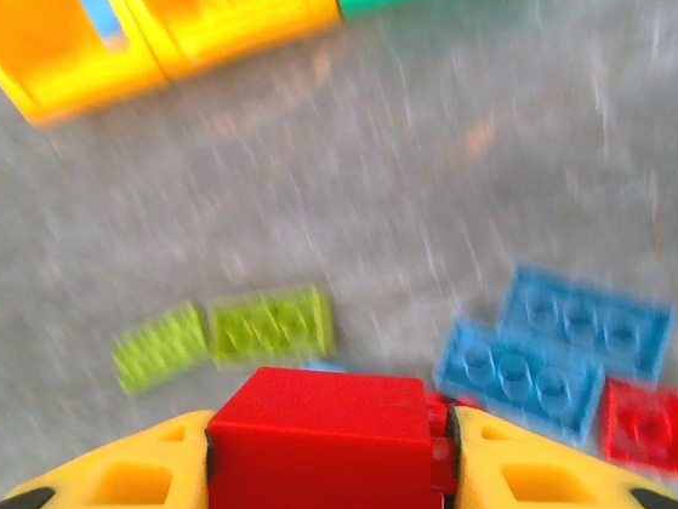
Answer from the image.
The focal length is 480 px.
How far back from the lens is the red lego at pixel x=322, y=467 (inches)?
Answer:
~3.0 inches
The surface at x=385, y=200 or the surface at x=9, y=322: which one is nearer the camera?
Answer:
the surface at x=385, y=200
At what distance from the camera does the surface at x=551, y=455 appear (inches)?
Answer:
~2.8 inches
